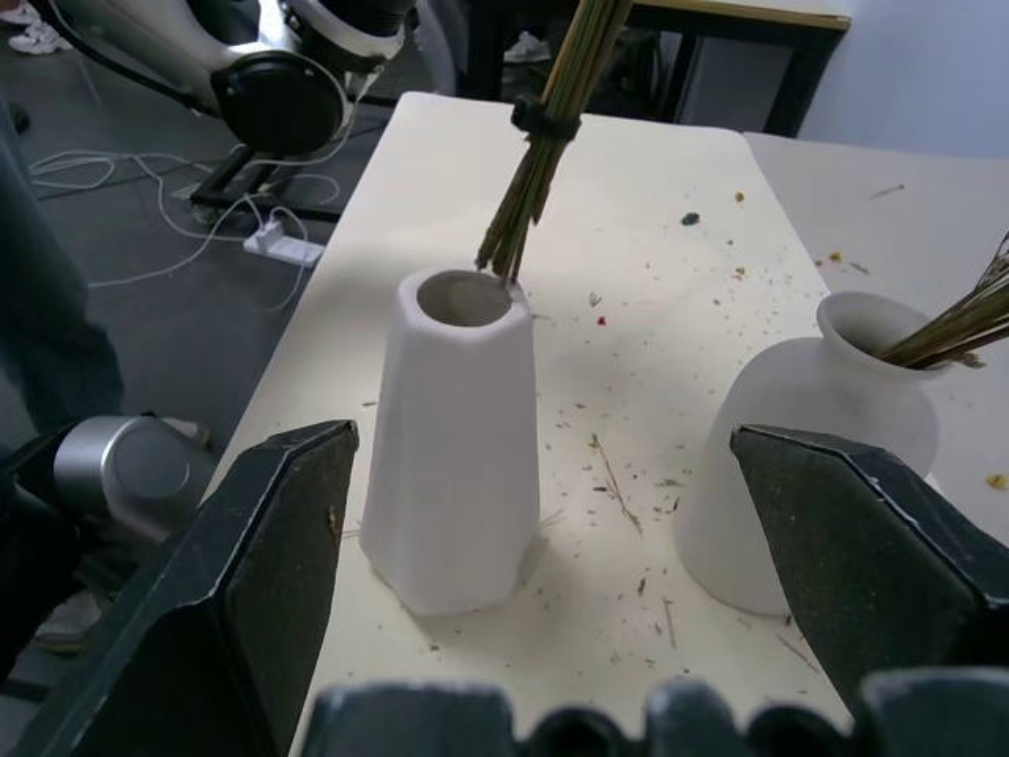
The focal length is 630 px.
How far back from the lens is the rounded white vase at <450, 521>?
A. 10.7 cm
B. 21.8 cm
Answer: B. 21.8 cm
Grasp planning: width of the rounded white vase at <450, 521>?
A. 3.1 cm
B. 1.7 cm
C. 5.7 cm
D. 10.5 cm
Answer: C. 5.7 cm
